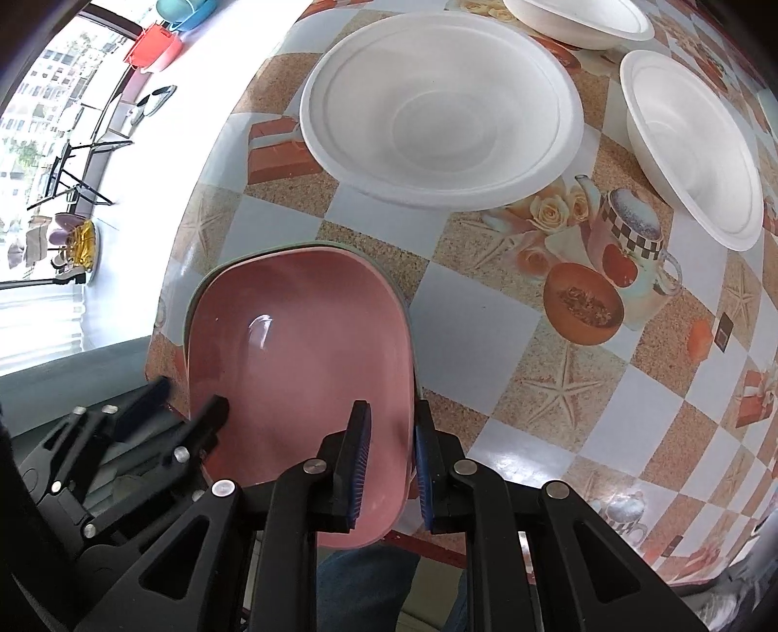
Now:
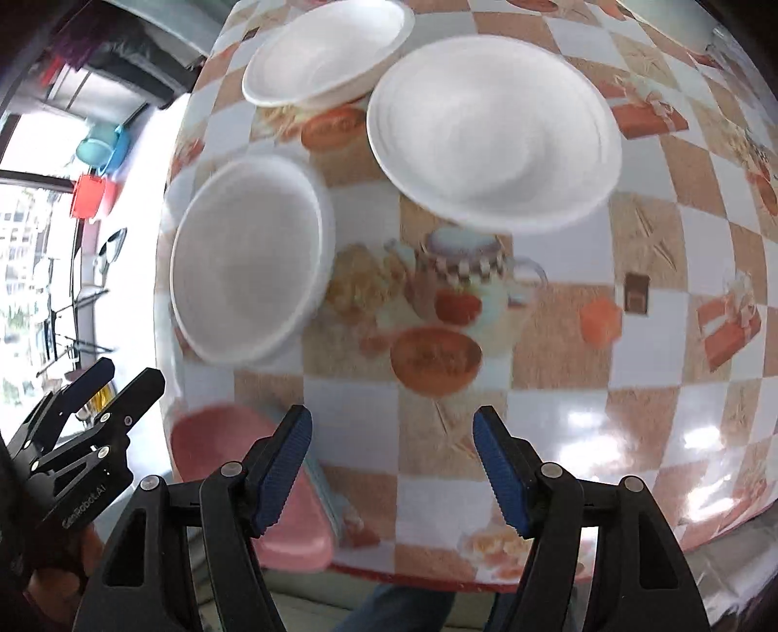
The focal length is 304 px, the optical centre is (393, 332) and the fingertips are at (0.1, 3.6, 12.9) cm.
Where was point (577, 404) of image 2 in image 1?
[664, 401]
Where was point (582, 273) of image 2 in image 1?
[699, 293]
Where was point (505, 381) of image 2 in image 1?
[630, 353]
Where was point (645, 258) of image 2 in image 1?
[735, 310]
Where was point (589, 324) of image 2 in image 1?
[694, 336]
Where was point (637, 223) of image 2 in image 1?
[738, 281]
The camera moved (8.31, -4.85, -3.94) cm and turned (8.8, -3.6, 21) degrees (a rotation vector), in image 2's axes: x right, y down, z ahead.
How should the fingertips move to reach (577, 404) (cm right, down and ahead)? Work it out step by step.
Match in image 1: (664, 401)
Lens distortion: too large to triangulate
Depth by eye ≈ 16.4 cm
Right of the camera ≈ 11.8 cm
Down from the camera ≈ 4.6 cm
Offset = (right, down, depth) - fingertips = (11.8, 4.6, 16.4) - (0.1, 3.6, 12.9) = (11.7, 1.0, 3.5) cm
Would closing now pinch that exact spot? no
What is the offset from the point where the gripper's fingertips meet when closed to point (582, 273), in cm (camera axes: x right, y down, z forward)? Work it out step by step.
Match in image 1: (699, 293)
Lens distortion: too large to triangulate
Depth by eye ≈ 15.9 cm
Right of the camera ≈ 11.8 cm
Down from the camera ≈ -3.7 cm
Offset = (right, down, depth) - fingertips = (11.8, -3.7, 15.9) - (0.1, 3.6, 12.9) = (11.7, -7.3, 3.0) cm
Would closing now pinch that exact spot? no
